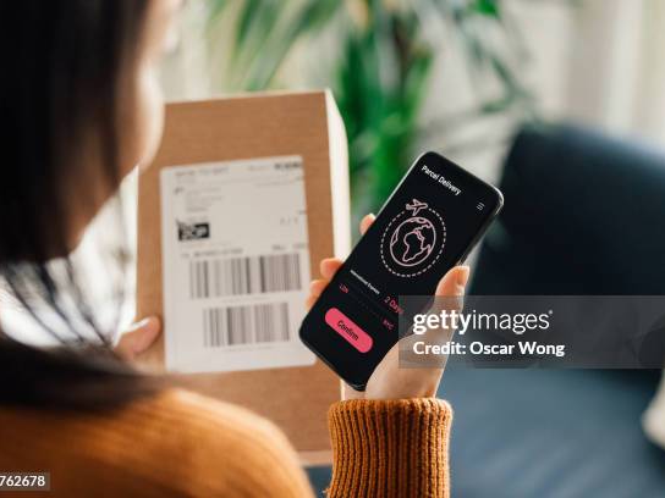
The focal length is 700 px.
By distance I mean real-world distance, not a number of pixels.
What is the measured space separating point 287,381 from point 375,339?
0.31ft

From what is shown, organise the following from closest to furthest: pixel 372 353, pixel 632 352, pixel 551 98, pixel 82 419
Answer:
pixel 82 419 → pixel 372 353 → pixel 632 352 → pixel 551 98

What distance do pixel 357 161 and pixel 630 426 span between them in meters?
0.62

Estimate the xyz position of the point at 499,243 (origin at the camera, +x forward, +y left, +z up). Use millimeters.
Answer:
(1280, -304, 10)

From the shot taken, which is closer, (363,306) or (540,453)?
(363,306)

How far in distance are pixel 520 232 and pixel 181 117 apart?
74 centimetres

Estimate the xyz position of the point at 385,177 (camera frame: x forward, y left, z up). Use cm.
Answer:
(126, -10, 13)

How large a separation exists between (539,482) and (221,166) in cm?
67

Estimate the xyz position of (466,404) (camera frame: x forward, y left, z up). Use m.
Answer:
(1.15, -0.22, -0.26)

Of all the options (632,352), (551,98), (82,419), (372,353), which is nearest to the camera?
(82,419)

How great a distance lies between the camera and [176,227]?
690 mm

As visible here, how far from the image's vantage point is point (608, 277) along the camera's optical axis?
1.15 metres

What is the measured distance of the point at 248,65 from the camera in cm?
117

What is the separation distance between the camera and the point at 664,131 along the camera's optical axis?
4.54 ft

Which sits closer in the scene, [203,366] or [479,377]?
[203,366]

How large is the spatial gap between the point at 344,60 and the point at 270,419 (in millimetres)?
755

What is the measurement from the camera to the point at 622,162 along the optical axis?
1.14 metres

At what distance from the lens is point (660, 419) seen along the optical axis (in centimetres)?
101

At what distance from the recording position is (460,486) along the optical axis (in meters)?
1.02

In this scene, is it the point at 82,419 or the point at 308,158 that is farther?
the point at 308,158

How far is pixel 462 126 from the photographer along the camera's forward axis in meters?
1.68

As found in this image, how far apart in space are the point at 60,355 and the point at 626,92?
1.35 meters

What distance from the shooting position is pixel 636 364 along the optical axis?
1.12 meters
